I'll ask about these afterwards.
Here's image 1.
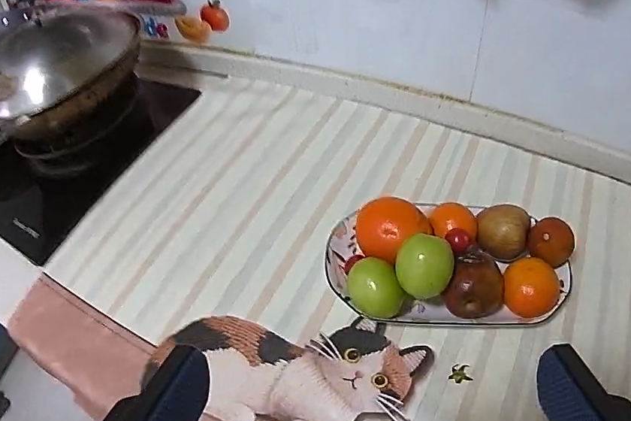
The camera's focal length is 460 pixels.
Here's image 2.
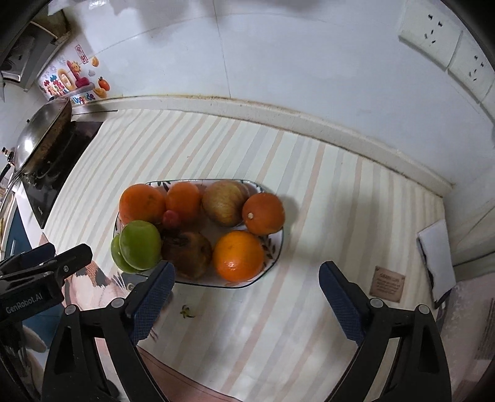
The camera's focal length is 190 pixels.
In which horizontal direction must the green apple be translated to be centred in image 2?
right
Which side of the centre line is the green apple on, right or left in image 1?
right
